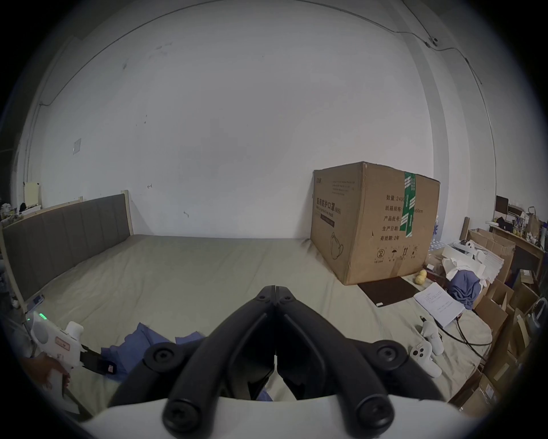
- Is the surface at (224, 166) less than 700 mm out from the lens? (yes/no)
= no
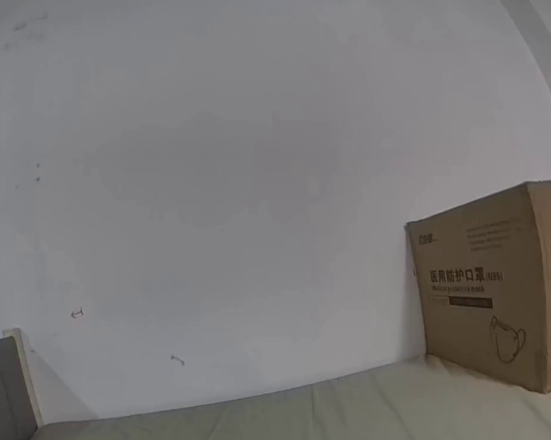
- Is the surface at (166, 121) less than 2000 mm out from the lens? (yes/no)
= yes
